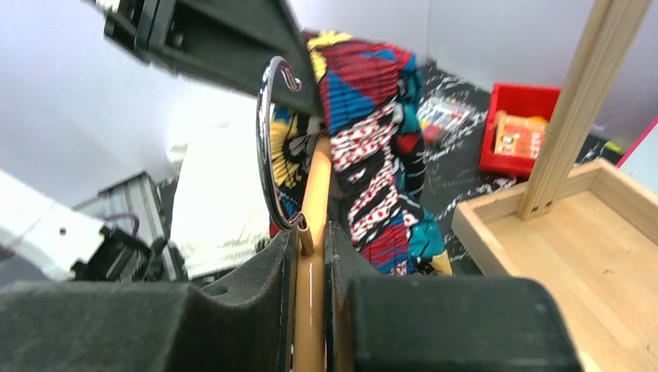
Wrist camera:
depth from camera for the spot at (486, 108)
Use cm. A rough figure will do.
69 cm
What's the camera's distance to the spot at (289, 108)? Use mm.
159 mm
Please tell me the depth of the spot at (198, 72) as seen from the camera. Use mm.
141 mm
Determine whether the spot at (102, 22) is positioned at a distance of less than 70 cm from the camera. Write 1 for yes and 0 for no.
1
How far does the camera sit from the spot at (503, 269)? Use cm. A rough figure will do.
39 cm
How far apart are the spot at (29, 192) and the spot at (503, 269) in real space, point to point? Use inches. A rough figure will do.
20 in
